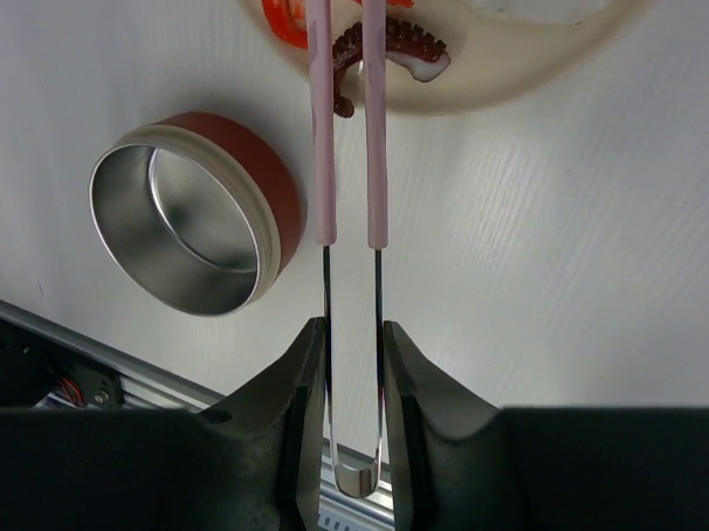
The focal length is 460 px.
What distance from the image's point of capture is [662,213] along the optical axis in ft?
0.70

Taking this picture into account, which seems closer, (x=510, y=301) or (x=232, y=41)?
(x=232, y=41)

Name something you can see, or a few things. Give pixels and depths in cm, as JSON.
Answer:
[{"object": "plate", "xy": [502, 97], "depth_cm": 20.1}]

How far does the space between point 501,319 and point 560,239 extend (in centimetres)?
6.4

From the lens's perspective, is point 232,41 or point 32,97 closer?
point 232,41

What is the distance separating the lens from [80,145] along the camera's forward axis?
31.6 centimetres

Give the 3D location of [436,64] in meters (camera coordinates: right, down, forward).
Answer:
(0.035, -0.085, 0.193)

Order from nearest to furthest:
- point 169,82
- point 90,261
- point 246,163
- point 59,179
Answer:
point 246,163 → point 169,82 → point 59,179 → point 90,261

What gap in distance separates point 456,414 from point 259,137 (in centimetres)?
22.2

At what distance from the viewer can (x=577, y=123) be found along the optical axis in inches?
8.05

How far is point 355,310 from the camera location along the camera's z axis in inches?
12.23

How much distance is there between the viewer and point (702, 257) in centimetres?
21.7

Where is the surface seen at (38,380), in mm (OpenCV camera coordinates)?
(-324, 118, 467)

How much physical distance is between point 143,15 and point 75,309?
11.56 inches

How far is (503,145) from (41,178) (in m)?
0.34

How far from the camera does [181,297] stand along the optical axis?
291mm

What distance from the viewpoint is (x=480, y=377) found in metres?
0.30

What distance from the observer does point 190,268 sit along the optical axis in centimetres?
31.0
